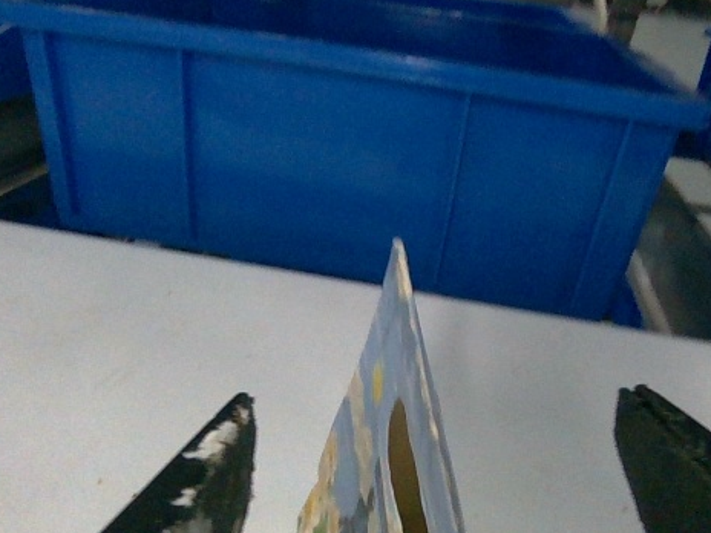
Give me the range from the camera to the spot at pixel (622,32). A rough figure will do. 36 inches
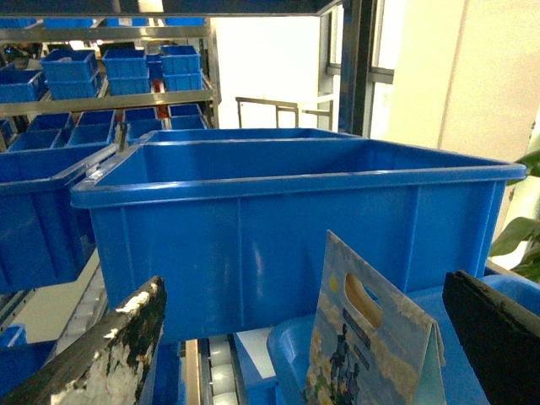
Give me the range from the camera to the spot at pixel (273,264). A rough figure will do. 14 inches
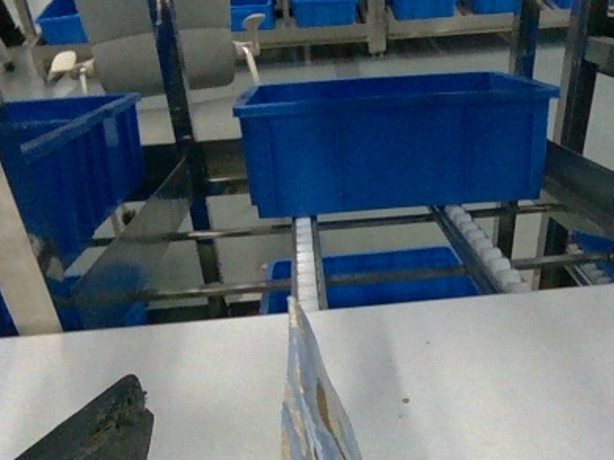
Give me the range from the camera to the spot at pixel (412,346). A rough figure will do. 19 inches
